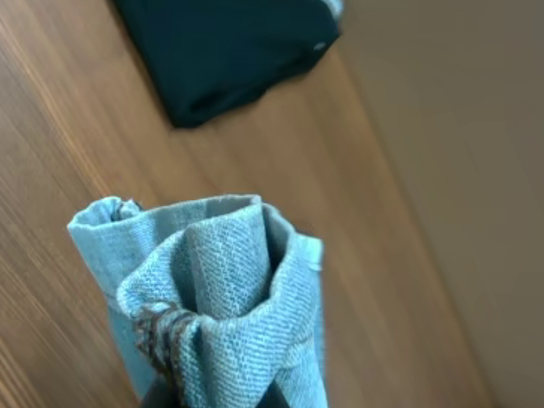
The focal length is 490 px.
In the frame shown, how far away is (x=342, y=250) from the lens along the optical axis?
0.588 metres

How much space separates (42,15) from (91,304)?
23.3cm

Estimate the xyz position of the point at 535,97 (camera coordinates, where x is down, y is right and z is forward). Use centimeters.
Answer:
(-10.8, 26.7, 52.5)

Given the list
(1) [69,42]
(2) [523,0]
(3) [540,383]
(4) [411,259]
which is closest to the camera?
(1) [69,42]

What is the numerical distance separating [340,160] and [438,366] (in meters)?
0.333

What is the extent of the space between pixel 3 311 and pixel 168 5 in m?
0.284

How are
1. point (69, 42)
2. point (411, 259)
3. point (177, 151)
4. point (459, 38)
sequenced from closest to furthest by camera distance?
point (69, 42) < point (177, 151) < point (459, 38) < point (411, 259)

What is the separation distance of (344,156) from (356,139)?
0.035m

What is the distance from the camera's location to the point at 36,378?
0.337 metres

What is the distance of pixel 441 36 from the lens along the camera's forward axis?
54.6 cm

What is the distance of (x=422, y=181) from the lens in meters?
0.667

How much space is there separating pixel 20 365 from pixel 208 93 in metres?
0.268

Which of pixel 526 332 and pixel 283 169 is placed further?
pixel 526 332

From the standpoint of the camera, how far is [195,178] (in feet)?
1.488

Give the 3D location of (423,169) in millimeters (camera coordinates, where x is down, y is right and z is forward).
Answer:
(-45, 195, 657)

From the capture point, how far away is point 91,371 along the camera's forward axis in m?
0.366

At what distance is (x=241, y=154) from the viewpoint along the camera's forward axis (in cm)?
49.6

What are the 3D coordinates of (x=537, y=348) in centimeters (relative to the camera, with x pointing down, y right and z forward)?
(20.0, 36.2, 70.5)

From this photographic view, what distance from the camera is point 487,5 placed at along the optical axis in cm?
50.2

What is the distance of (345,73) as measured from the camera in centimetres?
62.8

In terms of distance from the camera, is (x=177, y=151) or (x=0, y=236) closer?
(x=0, y=236)

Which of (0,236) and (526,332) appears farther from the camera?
(526,332)

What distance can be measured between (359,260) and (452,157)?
0.558 ft
